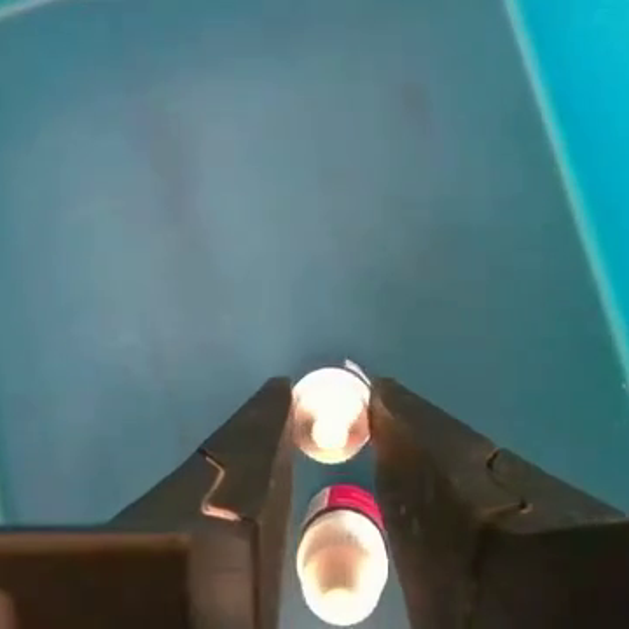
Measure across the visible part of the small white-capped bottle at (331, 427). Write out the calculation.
True span: about 1.7 cm
Endpoints: (331, 367), (331, 463)
Apparent span = 463 - 367 = 96 px
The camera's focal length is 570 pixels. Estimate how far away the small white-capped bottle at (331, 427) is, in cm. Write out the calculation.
Depth = focal length * true span / apparent span = 570 * 1.7 / 96 = 10.1 cm
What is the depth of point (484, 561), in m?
0.060
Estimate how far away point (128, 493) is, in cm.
14.7
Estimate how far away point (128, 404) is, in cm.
14.8
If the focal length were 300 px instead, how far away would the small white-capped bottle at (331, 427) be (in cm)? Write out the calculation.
Depth = focal length * true span / apparent span = 300 * 1.7 / 96 = 5.3 cm
